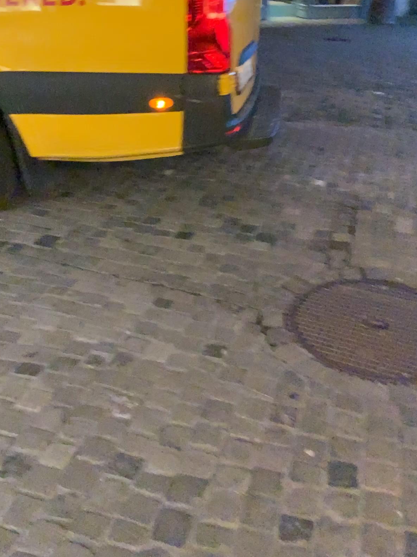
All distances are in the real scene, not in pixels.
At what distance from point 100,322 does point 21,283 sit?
1.70 feet

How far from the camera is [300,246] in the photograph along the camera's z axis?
9.39ft

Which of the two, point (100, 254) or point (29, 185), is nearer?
point (100, 254)

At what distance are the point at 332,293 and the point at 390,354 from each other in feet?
1.48

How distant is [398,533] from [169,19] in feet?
7.25

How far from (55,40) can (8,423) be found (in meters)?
1.80

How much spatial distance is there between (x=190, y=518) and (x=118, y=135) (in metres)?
1.95

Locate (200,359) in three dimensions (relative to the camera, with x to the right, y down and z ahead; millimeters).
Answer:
(-29, 299, 2080)

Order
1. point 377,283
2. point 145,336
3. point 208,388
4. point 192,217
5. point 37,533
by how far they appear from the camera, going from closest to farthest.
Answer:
point 37,533
point 208,388
point 145,336
point 377,283
point 192,217

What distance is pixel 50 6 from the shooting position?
2.54 meters

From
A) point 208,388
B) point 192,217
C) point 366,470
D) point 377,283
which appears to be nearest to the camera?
point 366,470

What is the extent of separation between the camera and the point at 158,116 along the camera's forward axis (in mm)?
2750

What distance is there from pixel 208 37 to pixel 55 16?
0.72 meters

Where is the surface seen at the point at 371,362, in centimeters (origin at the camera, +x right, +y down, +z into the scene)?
(60, 31, 208)

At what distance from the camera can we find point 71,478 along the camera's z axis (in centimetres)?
159

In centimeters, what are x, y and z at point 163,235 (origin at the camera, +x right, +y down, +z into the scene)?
(-24, -23, 297)

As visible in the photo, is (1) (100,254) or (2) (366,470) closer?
(2) (366,470)

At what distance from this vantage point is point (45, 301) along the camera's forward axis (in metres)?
2.42

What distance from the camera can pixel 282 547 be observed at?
1409 millimetres

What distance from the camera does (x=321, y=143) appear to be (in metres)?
4.37

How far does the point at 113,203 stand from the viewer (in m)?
3.31

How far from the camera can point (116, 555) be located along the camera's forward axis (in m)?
1.38
